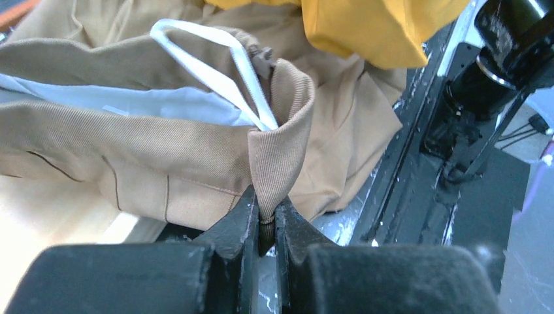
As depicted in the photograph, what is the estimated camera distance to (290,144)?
0.371ft

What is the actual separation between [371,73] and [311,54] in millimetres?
71

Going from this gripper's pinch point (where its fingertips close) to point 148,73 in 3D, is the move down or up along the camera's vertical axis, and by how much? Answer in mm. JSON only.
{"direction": "up", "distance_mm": 73}

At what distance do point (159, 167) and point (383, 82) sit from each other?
26.1 centimetres

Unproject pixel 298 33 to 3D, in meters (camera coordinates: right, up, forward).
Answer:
(0.030, 0.142, 0.315)

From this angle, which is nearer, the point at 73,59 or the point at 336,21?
the point at 73,59

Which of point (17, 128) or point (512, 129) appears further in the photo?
point (512, 129)

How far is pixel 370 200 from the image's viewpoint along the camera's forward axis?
28.7cm

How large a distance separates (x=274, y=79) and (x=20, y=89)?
169 mm

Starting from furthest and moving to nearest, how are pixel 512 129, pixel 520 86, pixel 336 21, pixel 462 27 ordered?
pixel 462 27 → pixel 512 129 → pixel 520 86 → pixel 336 21

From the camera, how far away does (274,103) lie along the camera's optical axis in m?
0.138

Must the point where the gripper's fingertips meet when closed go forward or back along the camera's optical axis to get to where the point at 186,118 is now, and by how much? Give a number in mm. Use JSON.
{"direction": "forward", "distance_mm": 38}

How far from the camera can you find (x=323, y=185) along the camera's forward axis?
260 millimetres

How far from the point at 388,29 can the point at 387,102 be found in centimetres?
10.8

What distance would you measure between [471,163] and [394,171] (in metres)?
0.082

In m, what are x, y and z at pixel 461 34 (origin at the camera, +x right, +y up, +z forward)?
(0.280, 0.184, 0.411)

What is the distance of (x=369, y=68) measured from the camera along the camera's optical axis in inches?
12.18

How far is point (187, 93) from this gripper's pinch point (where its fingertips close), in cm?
8.6

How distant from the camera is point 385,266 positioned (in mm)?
32

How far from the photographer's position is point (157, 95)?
0.187 metres

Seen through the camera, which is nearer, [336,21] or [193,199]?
[193,199]

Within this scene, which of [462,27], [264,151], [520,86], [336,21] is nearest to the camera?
[264,151]

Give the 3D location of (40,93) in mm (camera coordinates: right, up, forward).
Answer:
(-151, 43, 182)

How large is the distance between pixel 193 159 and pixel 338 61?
22.2 cm

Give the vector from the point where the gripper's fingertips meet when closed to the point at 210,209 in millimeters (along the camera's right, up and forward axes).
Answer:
(-39, -15, 39)

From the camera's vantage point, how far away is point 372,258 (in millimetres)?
33

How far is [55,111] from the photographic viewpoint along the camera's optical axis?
168mm
